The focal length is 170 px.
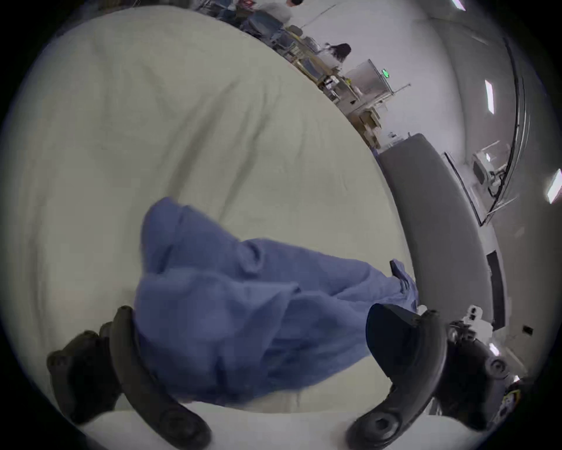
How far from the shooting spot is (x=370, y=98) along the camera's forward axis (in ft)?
14.03

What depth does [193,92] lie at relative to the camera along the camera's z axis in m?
0.18

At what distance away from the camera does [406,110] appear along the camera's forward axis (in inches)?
164.23

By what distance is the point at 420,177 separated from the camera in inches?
34.52

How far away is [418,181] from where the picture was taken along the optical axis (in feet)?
2.93

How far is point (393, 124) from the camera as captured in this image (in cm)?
485.7

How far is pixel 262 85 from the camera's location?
32.3 centimetres

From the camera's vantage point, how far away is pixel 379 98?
4086 mm

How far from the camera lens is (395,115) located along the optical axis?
4522mm
